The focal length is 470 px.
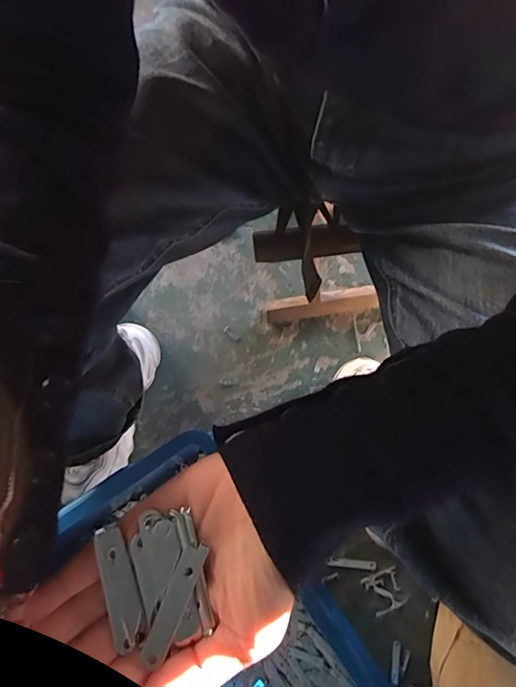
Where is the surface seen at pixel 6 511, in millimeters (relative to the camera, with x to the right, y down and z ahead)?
(-95, 64, 178)

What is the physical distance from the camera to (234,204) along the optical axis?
36.6 centimetres

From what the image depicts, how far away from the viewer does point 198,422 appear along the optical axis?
695 millimetres

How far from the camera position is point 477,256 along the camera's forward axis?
308 millimetres

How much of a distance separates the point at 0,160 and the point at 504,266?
28.6 centimetres

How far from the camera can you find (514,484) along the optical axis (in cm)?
20.5

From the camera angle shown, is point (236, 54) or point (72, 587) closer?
point (72, 587)

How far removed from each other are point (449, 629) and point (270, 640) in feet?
1.80

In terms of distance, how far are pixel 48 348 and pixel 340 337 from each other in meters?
0.56

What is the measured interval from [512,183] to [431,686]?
650 millimetres

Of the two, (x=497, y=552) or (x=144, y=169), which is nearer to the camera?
(x=497, y=552)

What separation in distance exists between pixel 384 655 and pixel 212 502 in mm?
612

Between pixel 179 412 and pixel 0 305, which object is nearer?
pixel 0 305

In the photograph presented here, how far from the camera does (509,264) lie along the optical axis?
298mm

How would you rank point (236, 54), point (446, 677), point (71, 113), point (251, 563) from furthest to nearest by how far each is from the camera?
1. point (446, 677)
2. point (236, 54)
3. point (71, 113)
4. point (251, 563)

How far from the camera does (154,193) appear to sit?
0.982ft

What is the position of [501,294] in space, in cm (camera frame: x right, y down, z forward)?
(15.2, -3.1, 29.4)

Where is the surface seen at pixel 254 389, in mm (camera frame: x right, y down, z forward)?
(-5, 70, 703)

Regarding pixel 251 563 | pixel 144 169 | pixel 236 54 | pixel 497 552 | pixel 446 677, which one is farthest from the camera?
pixel 446 677

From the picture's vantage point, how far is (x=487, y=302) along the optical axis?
0.30 m

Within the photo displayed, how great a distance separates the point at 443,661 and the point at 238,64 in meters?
0.72

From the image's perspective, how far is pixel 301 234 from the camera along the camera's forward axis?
47.5 centimetres

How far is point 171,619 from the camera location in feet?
0.64
